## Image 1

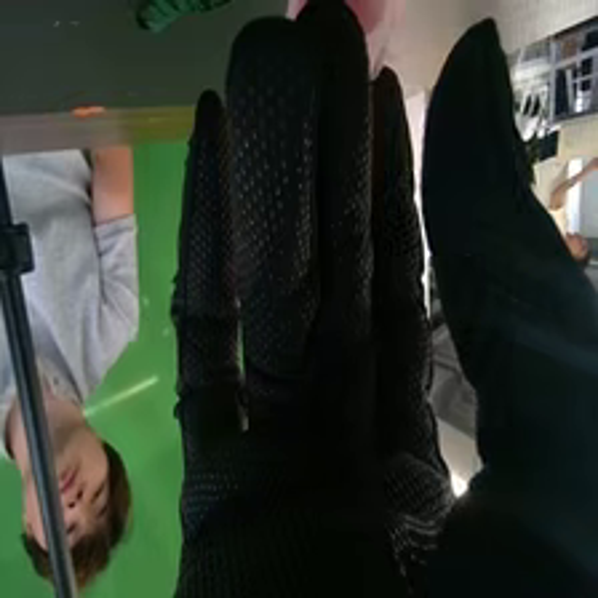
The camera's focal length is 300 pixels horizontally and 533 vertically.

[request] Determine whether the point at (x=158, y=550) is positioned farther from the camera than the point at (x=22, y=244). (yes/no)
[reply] yes
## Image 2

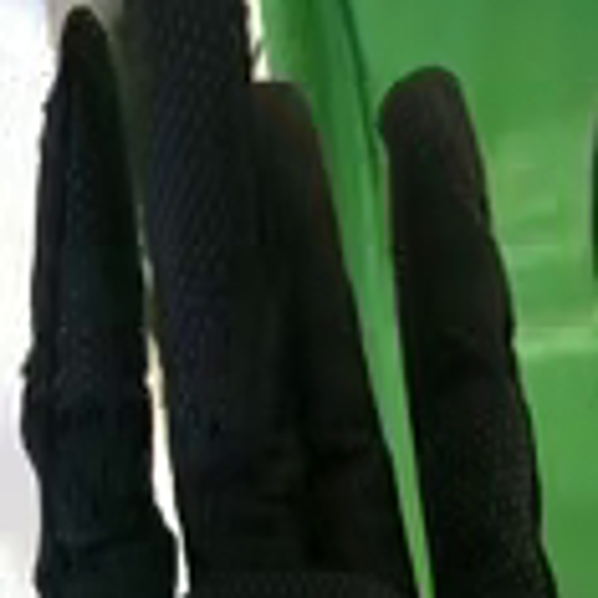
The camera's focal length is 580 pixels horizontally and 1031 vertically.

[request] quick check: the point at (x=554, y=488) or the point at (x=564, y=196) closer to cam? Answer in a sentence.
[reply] Weighing the point at (x=554, y=488) against the point at (x=564, y=196) for camera distance, the nearer is the point at (x=564, y=196).
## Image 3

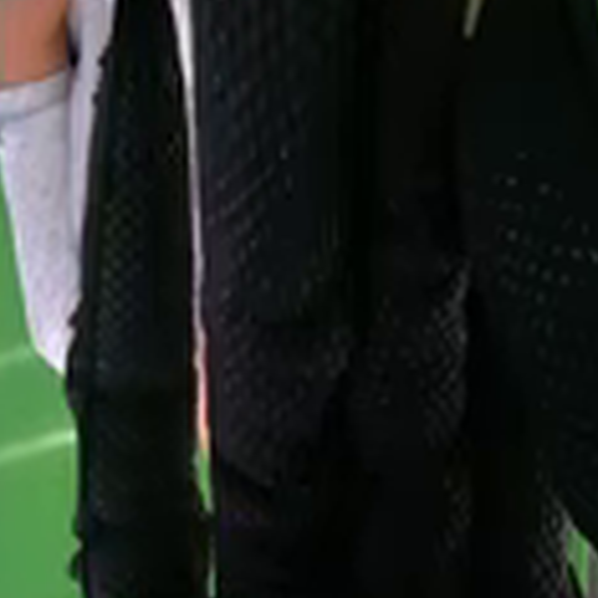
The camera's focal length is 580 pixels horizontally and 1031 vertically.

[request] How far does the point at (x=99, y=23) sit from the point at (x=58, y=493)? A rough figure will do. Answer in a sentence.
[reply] The Euclidean distance from the point at (x=58, y=493) to the point at (x=99, y=23) measures 23 in.
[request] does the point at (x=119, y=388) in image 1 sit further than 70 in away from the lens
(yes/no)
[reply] no
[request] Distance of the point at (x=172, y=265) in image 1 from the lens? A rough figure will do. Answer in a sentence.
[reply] The camera sees the point at (x=172, y=265) in image 1 at a depth of 40 in.
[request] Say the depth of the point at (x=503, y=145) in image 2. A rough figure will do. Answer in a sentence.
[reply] The point at (x=503, y=145) in image 2 lies at roughly 37 in from the camera.
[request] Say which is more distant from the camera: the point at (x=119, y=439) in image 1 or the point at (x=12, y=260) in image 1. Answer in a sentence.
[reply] Ranking the point at (x=119, y=439) in image 1 and the point at (x=12, y=260) in image 1 by depth, the farther comes out as the point at (x=119, y=439) in image 1.
